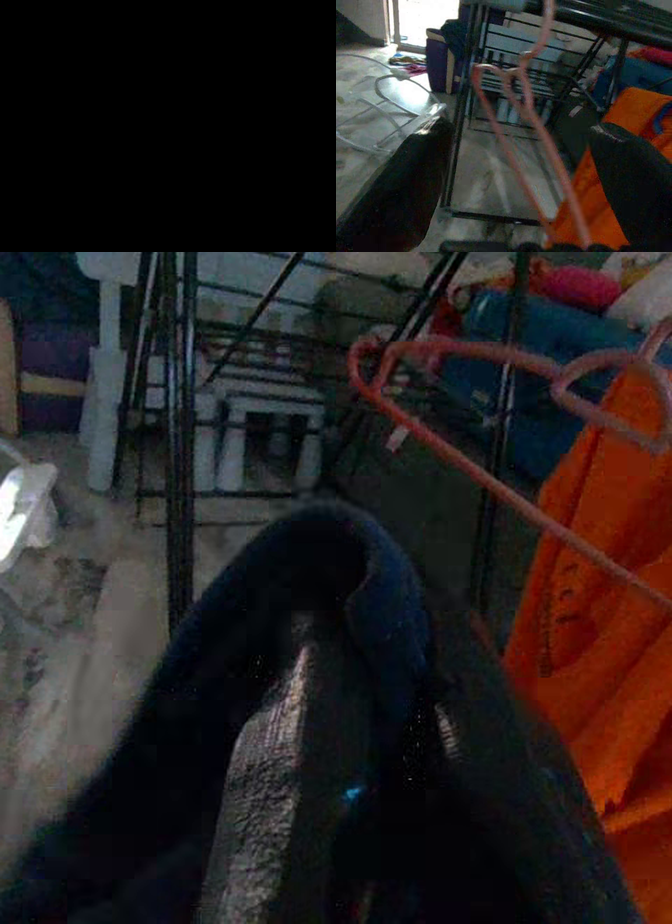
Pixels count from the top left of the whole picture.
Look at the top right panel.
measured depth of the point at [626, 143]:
7.5 cm
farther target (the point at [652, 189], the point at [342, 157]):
the point at [342, 157]
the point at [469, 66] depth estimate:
68.5 cm
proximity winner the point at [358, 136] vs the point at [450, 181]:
the point at [450, 181]
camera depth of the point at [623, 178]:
7.5 cm
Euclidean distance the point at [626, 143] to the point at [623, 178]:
1.2 cm
